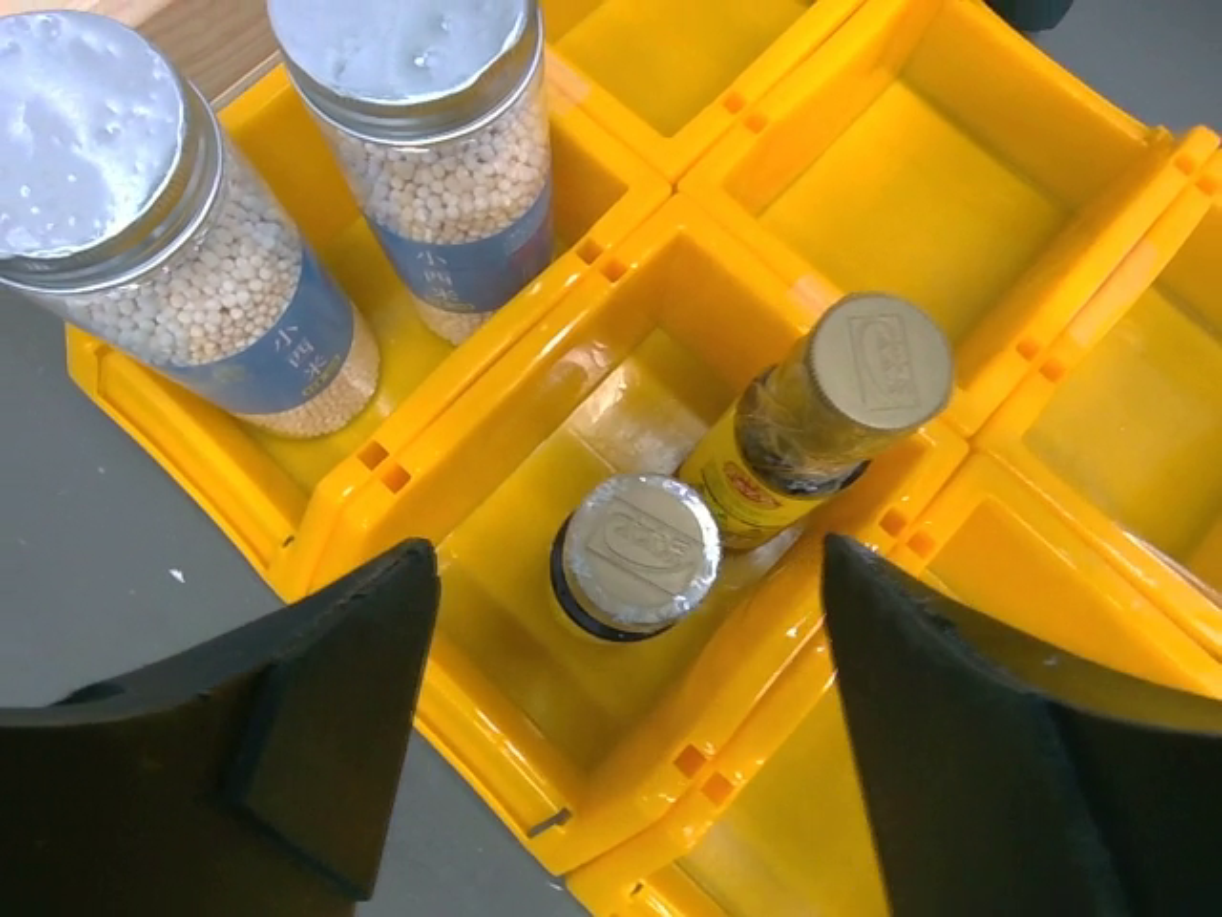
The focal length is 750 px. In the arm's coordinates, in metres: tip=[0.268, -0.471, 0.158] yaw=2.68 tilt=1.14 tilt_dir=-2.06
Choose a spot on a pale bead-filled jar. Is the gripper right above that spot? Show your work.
Pale bead-filled jar: at (142, 230)
Where the gripper would land: (625, 555)
Offset right in the image ≈ -0.098 m
Offset up in the image ≈ 0.062 m
Image right, in the arm's axes = (cos(yaw), sin(yaw)) = (cos(2.68), sin(2.68)) = (-0.895, 0.445)
Image up, in the arm's axes = (-sin(yaw), cos(yaw)) = (-0.445, -0.895)
Move = offset right · image right + offset up · image up = -0.098 · (-0.895, 0.445) + 0.062 · (-0.445, -0.895) = (0.060, -0.099) m
New position = tip + move = (0.268, -0.471) + (0.060, -0.099) = (0.328, -0.570) m
Length of the move = √(0.060² + (-0.099)²) = 0.116 m
Lined up (within 0.02 m)? 0.116 ≥ 0.02, so no
